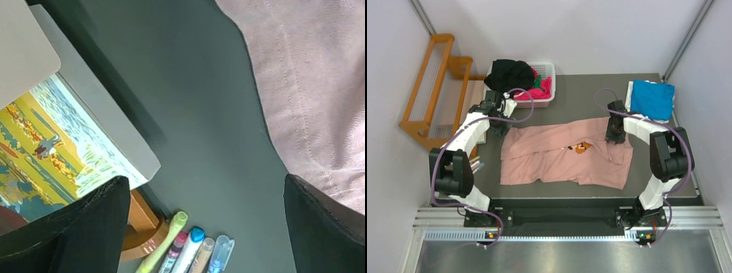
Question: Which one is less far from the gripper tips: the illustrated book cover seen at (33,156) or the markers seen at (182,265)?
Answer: illustrated book cover

